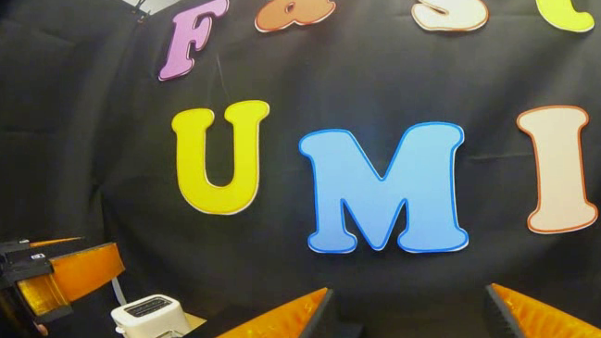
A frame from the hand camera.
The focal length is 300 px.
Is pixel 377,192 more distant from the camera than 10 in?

Yes

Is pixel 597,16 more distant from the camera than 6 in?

Yes

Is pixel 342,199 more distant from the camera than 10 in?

Yes

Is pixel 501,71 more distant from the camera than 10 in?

Yes

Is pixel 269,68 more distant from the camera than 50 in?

No

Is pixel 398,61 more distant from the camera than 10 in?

Yes

